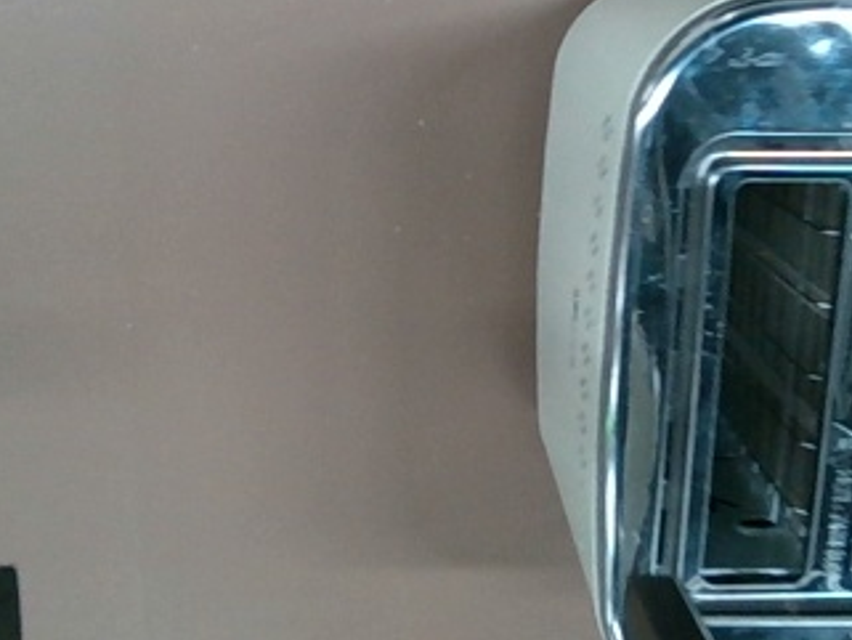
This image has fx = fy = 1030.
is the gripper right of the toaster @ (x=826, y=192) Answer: no
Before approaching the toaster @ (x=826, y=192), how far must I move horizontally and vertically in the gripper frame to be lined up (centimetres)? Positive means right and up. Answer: (14.8, 5.0)
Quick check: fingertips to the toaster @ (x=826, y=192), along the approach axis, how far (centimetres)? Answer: 16.7
